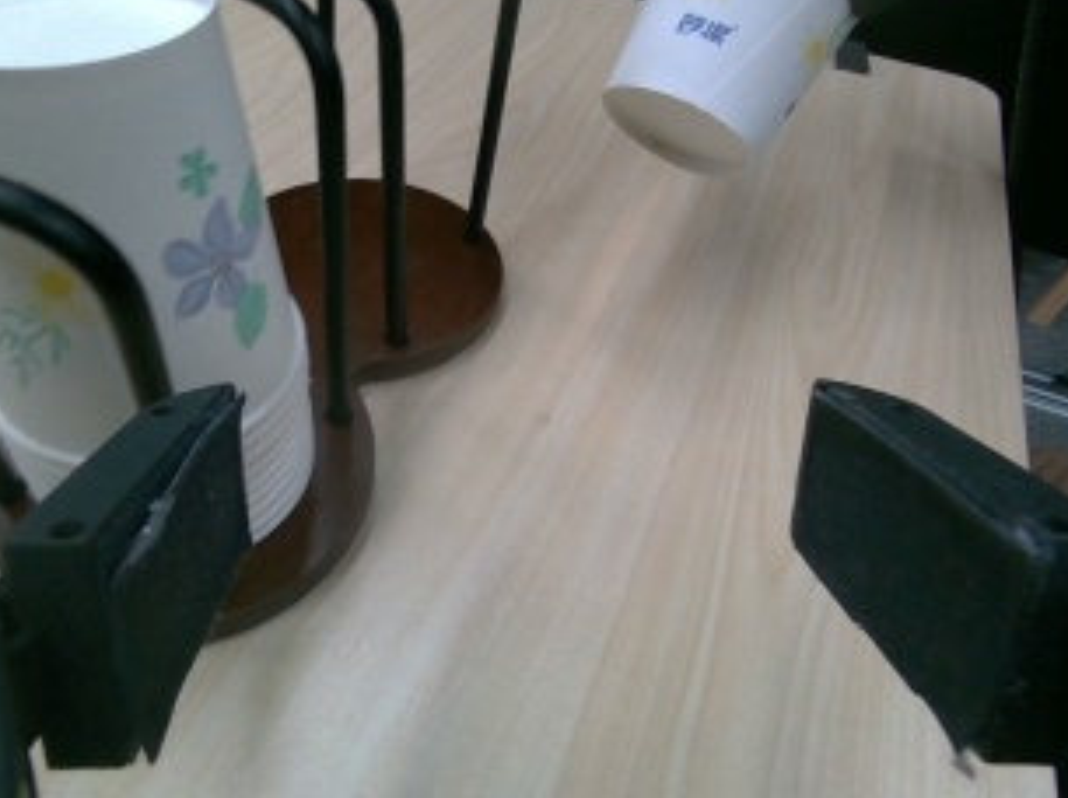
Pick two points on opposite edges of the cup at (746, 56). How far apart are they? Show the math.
True span ≈ 5.5 cm
Edge pixels: (641, 4), (804, 85)
Span in pixels = sqrt((804 - 641)^2 + (85 - 4)^2) = 182 px
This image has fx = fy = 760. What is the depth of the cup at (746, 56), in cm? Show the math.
Distance = focal length * true span / span in pixels = 760 * 5.5 / 182 = 23.0 cm
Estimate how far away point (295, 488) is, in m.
0.20
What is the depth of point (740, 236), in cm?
32.8
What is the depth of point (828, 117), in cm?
41.6
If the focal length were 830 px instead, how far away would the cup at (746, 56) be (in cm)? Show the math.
Distance = focal length * true span / span in pixels = 830 * 5.5 / 182 = 25.1 cm
